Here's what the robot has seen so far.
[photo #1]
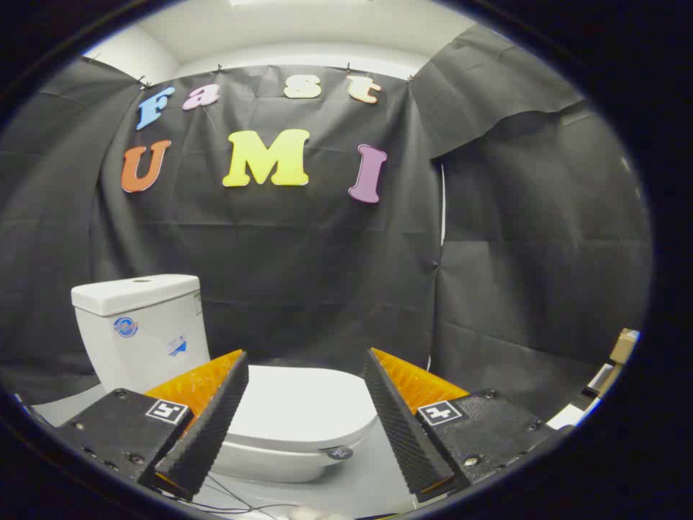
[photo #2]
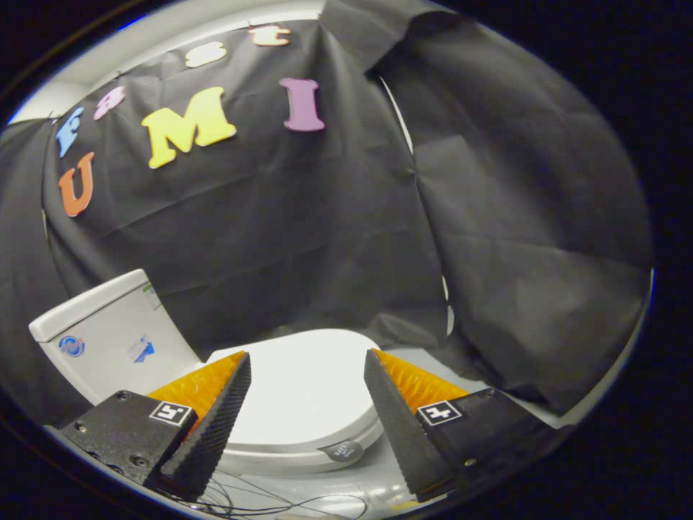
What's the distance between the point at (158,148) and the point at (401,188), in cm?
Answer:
105.9 centimetres
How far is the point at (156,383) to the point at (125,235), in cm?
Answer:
83.5 centimetres
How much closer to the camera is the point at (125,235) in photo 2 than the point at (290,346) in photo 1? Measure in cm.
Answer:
40.9 centimetres
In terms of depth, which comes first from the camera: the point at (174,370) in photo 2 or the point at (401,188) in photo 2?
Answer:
the point at (174,370) in photo 2
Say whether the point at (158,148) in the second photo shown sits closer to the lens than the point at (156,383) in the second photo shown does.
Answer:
nope
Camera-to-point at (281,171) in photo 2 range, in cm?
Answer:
83.7 centimetres
